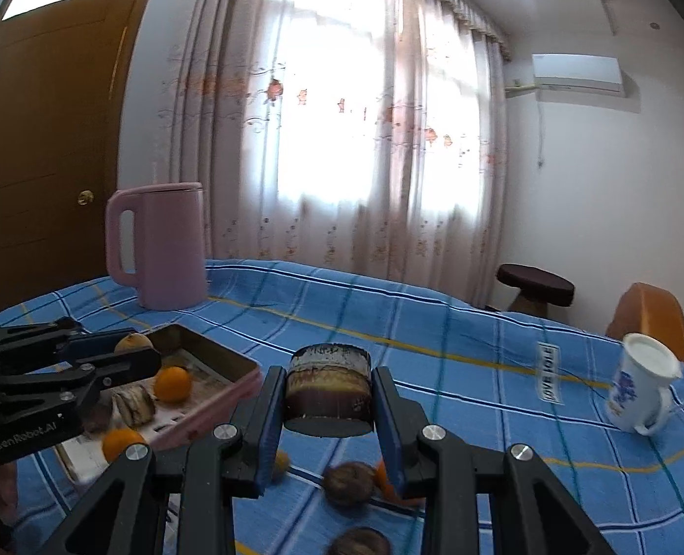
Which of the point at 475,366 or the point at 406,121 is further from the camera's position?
the point at 406,121

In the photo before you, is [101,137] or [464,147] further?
[464,147]

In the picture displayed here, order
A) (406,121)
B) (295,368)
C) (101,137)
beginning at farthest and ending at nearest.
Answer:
(406,121), (101,137), (295,368)

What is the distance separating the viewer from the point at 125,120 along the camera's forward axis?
79.0 centimetres

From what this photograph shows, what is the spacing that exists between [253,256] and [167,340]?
0.896 metres

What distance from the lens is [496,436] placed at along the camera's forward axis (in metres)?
0.233

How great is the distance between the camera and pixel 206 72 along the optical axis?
833 millimetres

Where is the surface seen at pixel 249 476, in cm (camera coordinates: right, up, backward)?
(-2.3, -5.0, -6.1)

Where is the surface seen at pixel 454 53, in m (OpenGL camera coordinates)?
(0.791, 1.550, -1.539)

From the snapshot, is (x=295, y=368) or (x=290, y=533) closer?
(x=295, y=368)

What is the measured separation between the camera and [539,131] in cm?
187.5

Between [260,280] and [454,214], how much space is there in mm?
1753

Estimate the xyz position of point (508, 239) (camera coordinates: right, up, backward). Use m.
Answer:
(1.407, 0.338, -2.264)

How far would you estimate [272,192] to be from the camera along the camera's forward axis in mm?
1135

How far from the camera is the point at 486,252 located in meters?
2.220

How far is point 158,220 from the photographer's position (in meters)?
0.415

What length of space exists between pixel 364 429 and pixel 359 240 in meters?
1.425

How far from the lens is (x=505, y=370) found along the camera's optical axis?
335mm

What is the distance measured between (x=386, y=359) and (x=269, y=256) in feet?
3.038

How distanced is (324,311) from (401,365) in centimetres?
15.2

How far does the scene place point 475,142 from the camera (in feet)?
6.096

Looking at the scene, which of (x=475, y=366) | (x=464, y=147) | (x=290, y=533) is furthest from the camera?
(x=464, y=147)

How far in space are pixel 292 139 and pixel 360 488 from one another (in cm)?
121.6
